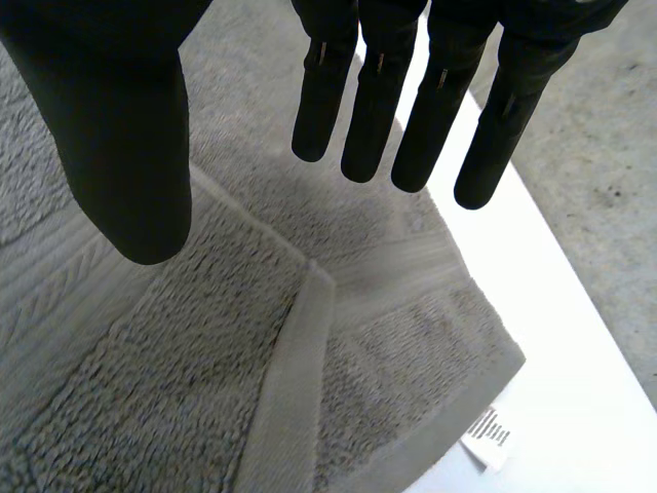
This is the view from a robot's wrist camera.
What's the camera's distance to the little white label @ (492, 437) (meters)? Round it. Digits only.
0.22
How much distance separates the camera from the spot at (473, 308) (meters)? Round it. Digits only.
0.26
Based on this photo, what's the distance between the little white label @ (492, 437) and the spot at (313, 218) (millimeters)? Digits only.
153
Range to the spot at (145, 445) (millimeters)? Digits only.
121
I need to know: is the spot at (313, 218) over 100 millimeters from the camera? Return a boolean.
True
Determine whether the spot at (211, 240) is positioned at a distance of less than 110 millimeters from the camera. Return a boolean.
False
